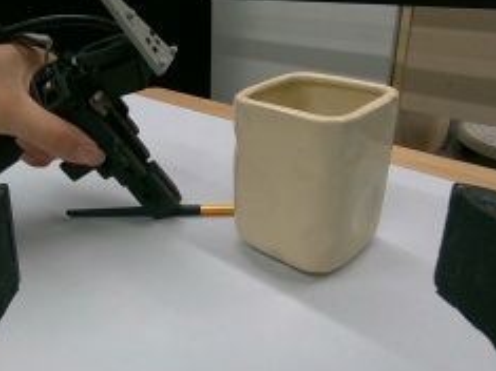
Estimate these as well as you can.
For my lab report, what is the width of the cup at pixel [311, 167]? (in m) Answer in JSON.
=> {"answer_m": 0.095}
Tell me the distance between the camera and the cup at pixel [311, 167]. (in m) Answer in JSON.
=> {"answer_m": 0.250}
How far is the brush at pixel [216, 207] from where the picture was taken? (in m) Answer in JSON.
=> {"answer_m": 0.363}
